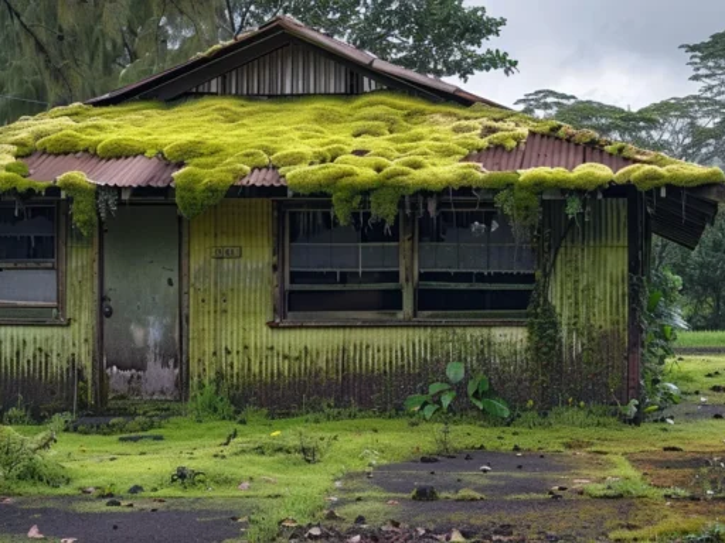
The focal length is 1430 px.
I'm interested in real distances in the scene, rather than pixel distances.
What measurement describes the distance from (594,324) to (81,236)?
4.98 meters

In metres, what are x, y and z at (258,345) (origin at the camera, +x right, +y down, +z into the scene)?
(-1.01, 0.72, 13.86)

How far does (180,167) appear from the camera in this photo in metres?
13.6

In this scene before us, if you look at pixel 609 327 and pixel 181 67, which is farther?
pixel 181 67

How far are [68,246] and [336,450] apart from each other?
4.02m

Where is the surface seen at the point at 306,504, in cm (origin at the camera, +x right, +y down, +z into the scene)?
(-34, 142, 872)

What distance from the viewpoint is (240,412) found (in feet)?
45.4

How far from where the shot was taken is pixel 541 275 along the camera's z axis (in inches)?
527

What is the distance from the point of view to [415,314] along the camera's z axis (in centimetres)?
1368

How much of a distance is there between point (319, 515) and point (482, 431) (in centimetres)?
442

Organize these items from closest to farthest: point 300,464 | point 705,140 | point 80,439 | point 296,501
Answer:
1. point 296,501
2. point 300,464
3. point 80,439
4. point 705,140

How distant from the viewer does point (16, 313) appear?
46.1 ft

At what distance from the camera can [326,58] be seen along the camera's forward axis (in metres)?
16.4

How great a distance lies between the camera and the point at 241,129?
14.8 metres

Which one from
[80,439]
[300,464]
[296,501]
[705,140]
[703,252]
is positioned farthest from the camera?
[705,140]

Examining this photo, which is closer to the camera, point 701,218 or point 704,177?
point 704,177

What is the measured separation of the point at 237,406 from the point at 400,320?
1.81 metres

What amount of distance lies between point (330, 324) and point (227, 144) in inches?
78.9

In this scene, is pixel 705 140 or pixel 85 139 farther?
pixel 705 140

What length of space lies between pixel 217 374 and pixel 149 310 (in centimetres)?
91

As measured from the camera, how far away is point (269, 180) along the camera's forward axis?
42.8 ft

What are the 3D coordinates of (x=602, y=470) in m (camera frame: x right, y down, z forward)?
(1.74, 1.45, 10.39)

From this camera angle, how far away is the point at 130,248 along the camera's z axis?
551 inches
